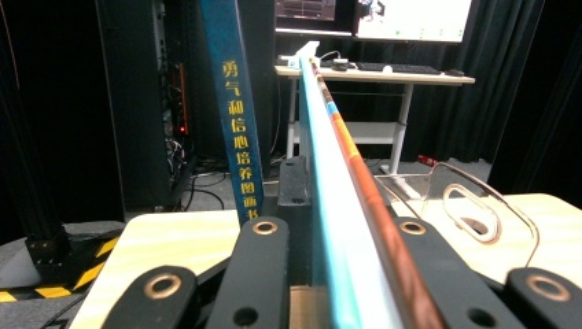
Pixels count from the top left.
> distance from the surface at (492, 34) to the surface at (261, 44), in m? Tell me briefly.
approx 1.73 m
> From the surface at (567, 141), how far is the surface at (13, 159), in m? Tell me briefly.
Around 2.14 m, point to point.
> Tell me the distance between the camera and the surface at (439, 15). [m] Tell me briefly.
Roughly 1.64 m from the viewpoint.
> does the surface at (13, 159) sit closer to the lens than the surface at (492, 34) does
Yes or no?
Yes.
